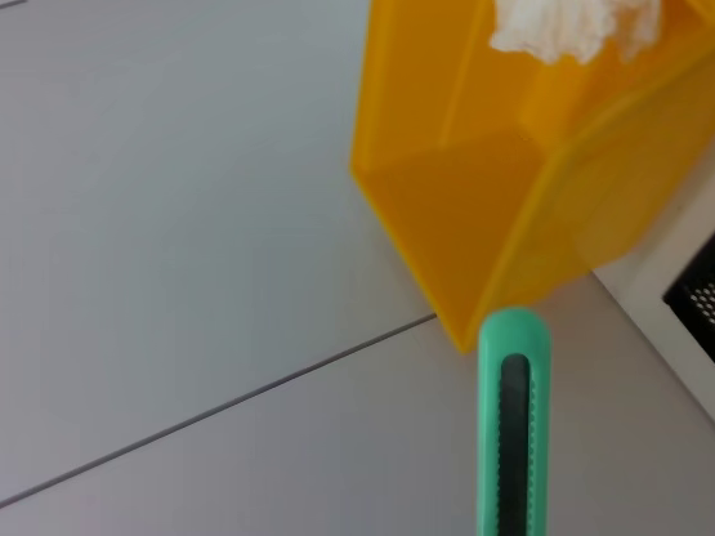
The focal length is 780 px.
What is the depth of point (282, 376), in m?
0.461
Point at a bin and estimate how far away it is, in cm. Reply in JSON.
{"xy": [512, 172], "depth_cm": 48.5}
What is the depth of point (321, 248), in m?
0.514
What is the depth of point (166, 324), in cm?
48.1
